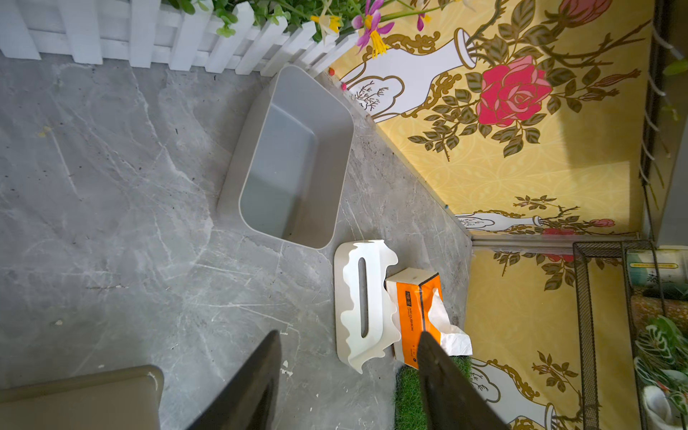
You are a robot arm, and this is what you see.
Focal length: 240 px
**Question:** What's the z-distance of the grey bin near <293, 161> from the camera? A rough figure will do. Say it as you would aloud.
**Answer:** Thirty-seven centimetres.

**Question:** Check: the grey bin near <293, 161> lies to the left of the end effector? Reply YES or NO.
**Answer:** YES.

